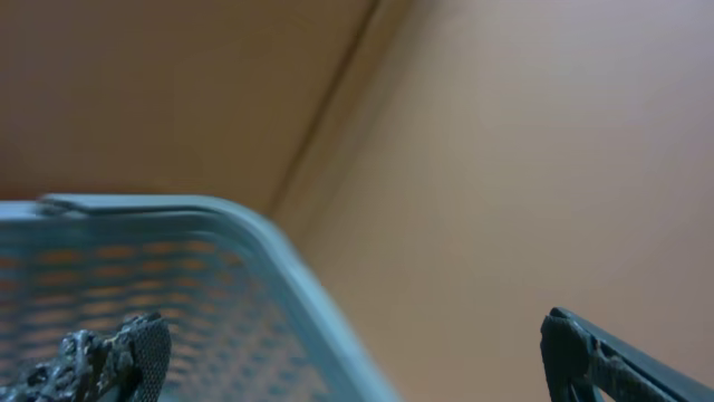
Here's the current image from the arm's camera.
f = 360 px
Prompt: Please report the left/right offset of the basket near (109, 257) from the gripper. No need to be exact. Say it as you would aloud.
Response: Left: twenty-one centimetres

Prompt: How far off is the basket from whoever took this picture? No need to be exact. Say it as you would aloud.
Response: Thirty centimetres

